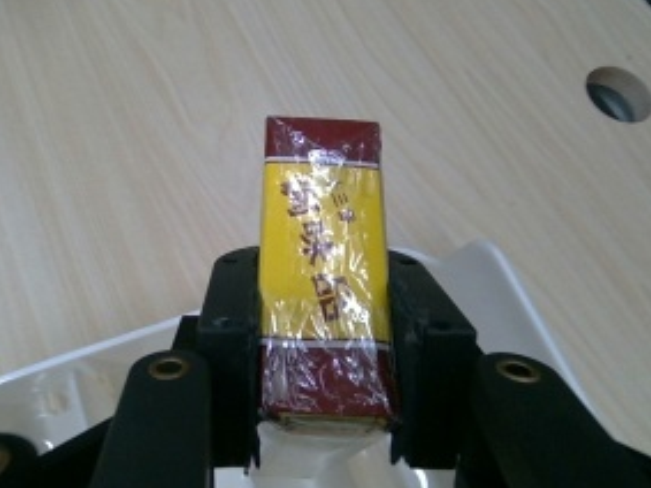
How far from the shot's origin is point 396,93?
341 millimetres

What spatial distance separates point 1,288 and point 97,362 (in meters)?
0.090

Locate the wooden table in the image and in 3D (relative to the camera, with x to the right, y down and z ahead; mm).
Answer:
(5,148), at (-189, -57, 275)

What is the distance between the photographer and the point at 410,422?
7.9 centimetres

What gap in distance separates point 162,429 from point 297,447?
4.5 cm

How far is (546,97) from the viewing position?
363 millimetres

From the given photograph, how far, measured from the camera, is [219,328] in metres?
0.074

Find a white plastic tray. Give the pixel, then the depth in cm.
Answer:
(502, 277), 19.9 cm

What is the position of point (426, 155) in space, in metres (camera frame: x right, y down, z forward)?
(0.063, -0.056, 0.326)

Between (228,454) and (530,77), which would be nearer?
(228,454)

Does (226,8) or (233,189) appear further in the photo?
(226,8)

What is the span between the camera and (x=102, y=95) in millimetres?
301

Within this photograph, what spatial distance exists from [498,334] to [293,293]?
145 mm

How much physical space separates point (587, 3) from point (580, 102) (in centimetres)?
9.6

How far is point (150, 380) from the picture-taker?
0.213 ft

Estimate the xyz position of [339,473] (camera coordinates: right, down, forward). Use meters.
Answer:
(0.006, 0.111, 0.242)

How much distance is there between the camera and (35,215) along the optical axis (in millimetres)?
263

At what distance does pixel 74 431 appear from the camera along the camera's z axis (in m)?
0.219
